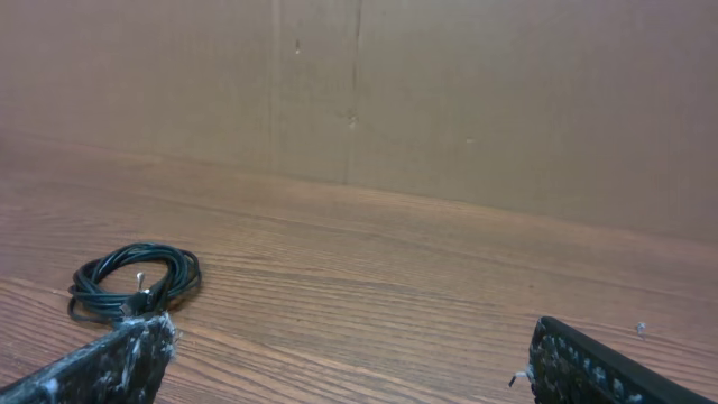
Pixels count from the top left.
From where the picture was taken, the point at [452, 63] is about 54.5 centimetres away.
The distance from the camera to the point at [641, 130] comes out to 52.3 centimetres.
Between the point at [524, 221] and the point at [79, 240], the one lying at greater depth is the point at [524, 221].
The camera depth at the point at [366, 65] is 57.4 centimetres.
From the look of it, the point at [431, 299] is 39.2 centimetres from the camera.
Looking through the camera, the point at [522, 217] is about 59.0 centimetres away.
